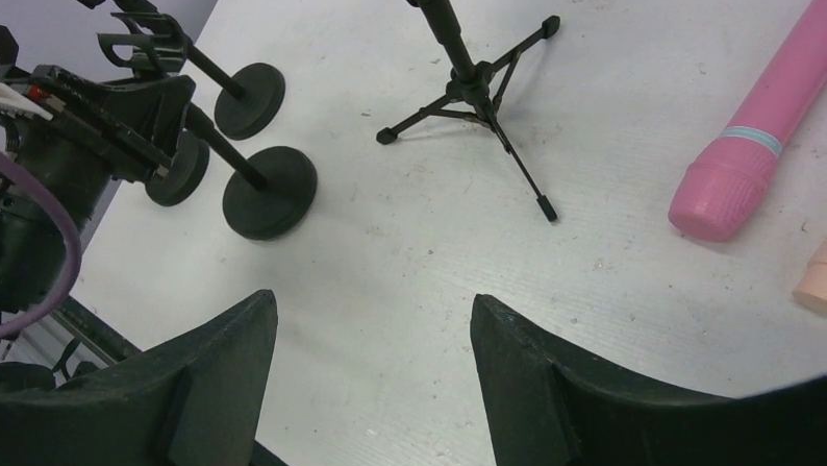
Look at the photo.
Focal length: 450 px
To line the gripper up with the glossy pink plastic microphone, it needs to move 21.9 cm to the right.
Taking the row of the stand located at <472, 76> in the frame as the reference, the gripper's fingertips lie below it.
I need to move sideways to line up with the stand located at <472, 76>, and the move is 7.5 cm to the right.
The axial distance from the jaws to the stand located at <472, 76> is 24.8 cm.
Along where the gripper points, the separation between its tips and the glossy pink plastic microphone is 12.8 cm.
